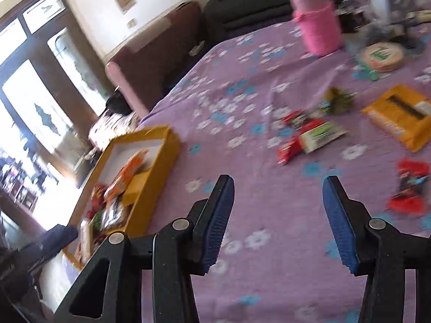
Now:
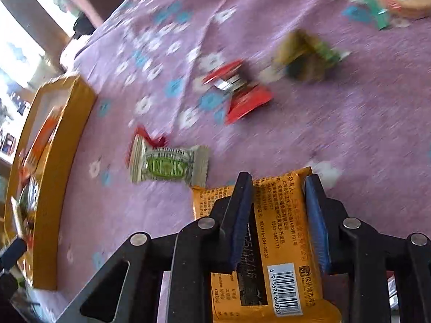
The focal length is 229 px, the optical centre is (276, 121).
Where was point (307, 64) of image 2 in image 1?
[336, 103]
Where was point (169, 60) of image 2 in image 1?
[249, 115]
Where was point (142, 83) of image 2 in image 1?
[230, 131]
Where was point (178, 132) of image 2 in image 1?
[268, 150]
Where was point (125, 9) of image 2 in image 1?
[186, 86]
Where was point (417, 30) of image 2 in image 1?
[394, 76]
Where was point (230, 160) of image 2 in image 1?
[306, 155]
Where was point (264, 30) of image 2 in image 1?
[309, 92]
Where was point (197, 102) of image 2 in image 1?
[278, 133]
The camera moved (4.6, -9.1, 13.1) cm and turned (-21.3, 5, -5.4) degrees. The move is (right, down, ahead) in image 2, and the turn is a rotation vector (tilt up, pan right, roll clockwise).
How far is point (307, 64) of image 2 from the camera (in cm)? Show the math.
Match in image 1: (336, 103)
Lens distortion: small
With the camera's turn undone = (336, 103) rotated by (21.3, -5, 5.4) degrees = (326, 17)
Disparity in y = 17 - 64 = -47 px
Pixels from centre = 17 - 121 = -104 px
Depth = (focal length · move down - pixels from centre · move ahead) / disparity = (229 · (-9.1) - (-104) · 13.1) / (-47) = (-2083.9 - (-1362.4)) / (-47) = -721.5 / (-47) = 15.4 cm
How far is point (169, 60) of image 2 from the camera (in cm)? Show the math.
Match in image 1: (249, 115)
Lens distortion: too large to triangulate
Estimated depth ≈ 22.8 cm
